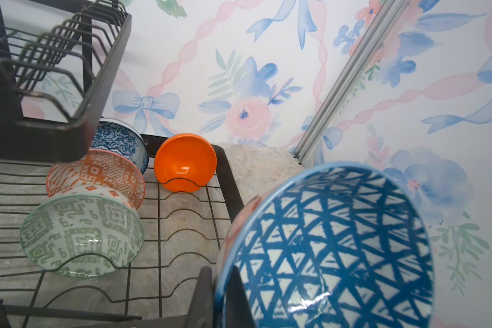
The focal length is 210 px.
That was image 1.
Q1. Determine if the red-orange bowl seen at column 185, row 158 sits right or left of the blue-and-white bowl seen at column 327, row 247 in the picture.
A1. left

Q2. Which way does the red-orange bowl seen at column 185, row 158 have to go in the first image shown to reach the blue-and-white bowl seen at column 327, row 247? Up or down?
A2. down

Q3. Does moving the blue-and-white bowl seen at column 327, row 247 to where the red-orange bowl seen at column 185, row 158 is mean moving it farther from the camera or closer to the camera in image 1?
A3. farther

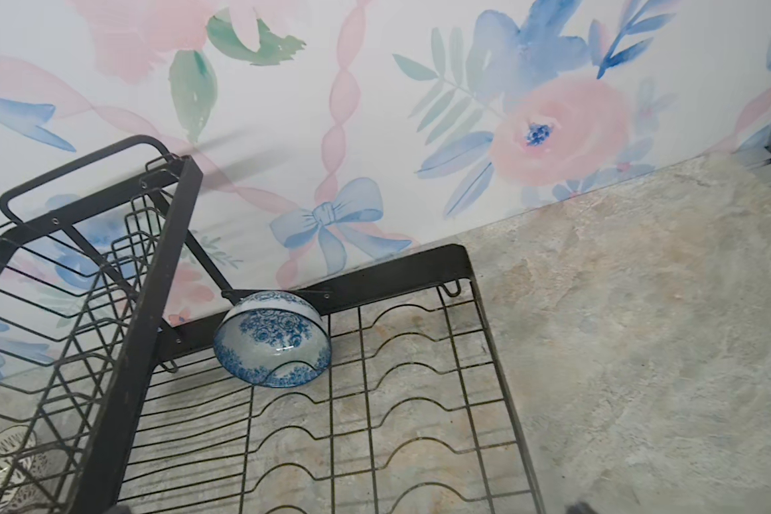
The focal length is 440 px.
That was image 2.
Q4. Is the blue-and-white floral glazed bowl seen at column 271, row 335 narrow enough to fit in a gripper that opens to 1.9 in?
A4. no

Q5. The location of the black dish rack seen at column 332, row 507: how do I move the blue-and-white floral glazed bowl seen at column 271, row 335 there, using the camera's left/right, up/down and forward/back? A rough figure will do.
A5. right by 3 in / down by 5 in / back by 5 in

